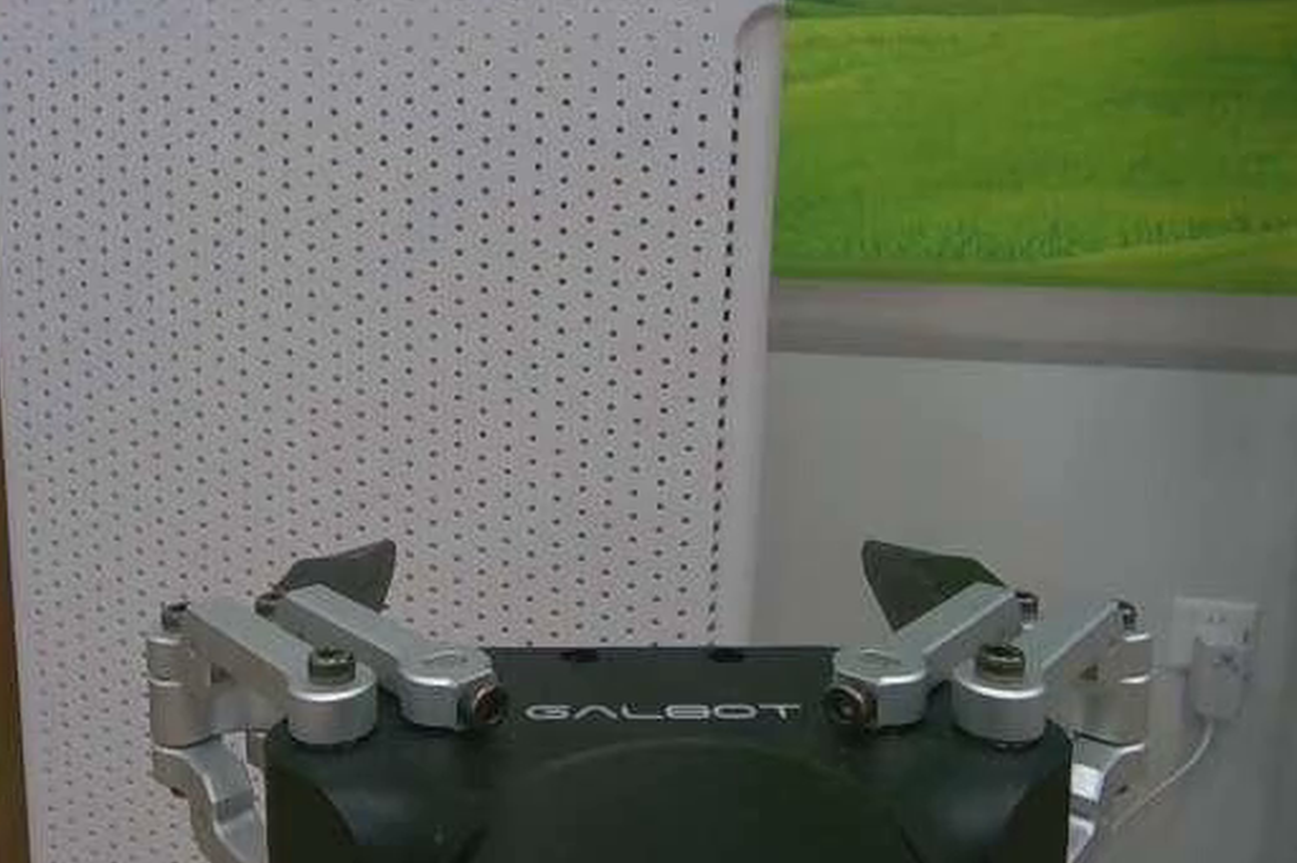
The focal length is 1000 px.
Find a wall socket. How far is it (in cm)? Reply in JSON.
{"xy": [1227, 623], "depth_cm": 109.3}
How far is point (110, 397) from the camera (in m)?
0.700
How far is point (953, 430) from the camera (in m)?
1.123
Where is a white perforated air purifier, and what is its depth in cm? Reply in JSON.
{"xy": [381, 184], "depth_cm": 64.5}
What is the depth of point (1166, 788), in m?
1.133
